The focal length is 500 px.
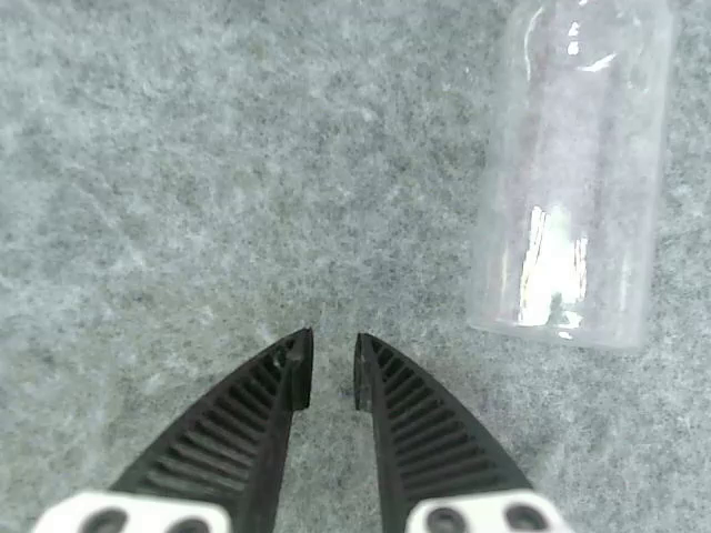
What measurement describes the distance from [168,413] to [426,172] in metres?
0.093

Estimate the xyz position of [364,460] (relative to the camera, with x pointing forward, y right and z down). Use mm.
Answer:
(135, 0, 52)

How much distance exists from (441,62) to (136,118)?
0.085 metres

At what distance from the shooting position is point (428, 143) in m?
0.143

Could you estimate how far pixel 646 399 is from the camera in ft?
0.507

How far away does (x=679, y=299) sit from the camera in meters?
0.159

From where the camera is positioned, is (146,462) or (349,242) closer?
(146,462)

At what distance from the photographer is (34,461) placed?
118mm

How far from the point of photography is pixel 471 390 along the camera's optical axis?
14.3 centimetres

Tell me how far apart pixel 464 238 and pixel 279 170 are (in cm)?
5.5

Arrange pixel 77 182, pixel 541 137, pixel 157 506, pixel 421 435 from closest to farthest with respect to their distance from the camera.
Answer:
pixel 157 506
pixel 421 435
pixel 77 182
pixel 541 137

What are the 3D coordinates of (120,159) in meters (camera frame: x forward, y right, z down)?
(0.125, -0.061, -0.027)

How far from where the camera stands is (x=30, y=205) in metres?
0.120

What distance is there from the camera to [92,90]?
4.94 inches

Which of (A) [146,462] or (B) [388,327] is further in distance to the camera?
(B) [388,327]

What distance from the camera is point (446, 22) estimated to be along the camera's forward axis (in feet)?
0.480

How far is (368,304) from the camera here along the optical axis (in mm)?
137

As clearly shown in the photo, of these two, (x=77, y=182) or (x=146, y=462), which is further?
(x=77, y=182)

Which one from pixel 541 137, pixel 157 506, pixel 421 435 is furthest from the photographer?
pixel 541 137

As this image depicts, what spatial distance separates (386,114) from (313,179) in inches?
1.10

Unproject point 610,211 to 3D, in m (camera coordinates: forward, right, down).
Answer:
(0.155, 0.075, -0.017)

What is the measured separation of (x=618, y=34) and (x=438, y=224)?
8.7 centimetres

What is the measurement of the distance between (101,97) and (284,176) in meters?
0.049
